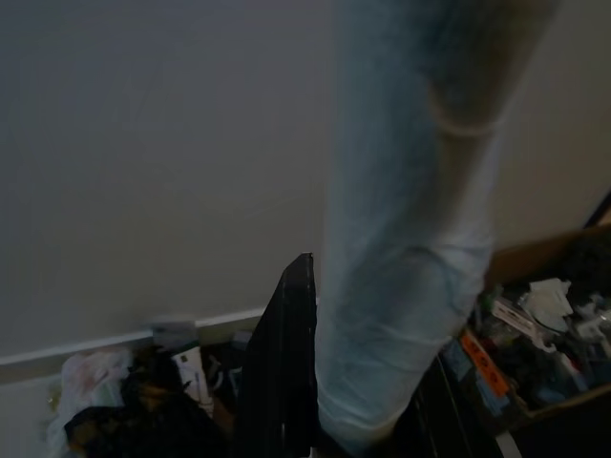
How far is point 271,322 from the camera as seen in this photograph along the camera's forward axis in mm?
77

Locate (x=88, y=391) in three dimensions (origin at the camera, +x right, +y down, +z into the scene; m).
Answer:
(-0.395, 0.292, 0.684)

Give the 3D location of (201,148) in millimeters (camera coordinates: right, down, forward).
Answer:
(-127, -93, 455)

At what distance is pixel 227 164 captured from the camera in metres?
0.478

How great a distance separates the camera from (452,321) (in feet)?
0.202

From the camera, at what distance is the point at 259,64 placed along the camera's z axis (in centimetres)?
39.6

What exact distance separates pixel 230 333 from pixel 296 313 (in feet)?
2.380

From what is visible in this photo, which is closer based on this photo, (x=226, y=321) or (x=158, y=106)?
(x=158, y=106)

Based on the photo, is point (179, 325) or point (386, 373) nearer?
point (386, 373)

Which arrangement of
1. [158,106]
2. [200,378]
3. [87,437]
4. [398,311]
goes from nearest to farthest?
[398,311], [158,106], [87,437], [200,378]

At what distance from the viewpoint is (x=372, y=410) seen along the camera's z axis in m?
0.061

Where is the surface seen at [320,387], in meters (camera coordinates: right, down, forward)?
(0.002, 0.026, 0.063)

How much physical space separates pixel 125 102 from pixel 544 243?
30.00 inches

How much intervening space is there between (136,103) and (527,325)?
2.296 ft

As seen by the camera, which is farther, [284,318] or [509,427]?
[509,427]

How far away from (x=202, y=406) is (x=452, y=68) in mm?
740

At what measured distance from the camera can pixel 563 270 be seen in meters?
0.784

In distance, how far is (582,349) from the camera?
664 millimetres

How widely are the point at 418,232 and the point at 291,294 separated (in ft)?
0.118

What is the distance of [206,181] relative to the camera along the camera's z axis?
1.609ft

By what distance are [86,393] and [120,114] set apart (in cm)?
53.3

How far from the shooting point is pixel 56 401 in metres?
0.707

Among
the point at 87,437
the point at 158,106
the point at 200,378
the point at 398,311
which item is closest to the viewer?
the point at 398,311
